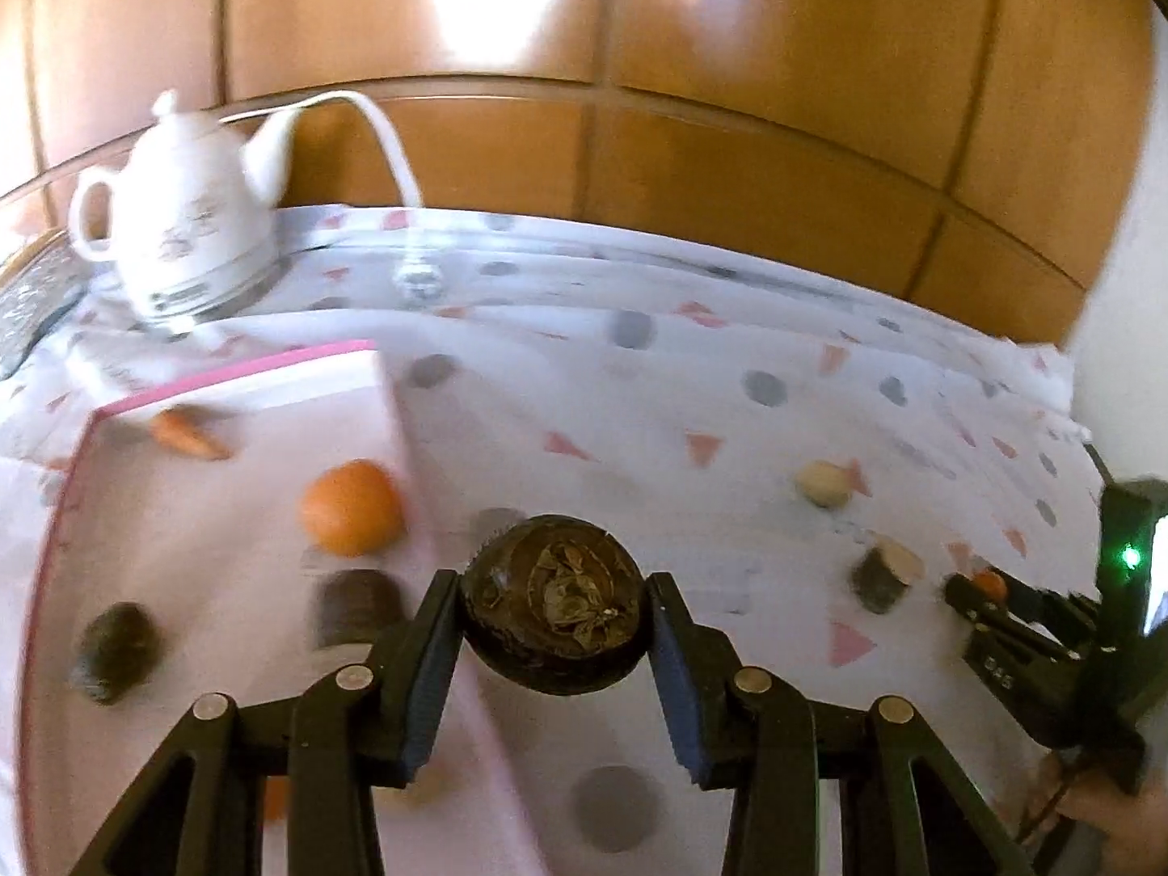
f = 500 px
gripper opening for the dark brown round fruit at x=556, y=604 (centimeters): 4.0
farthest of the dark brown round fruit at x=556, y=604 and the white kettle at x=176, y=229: white kettle
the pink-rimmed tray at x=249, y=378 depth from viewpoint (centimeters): 23.7
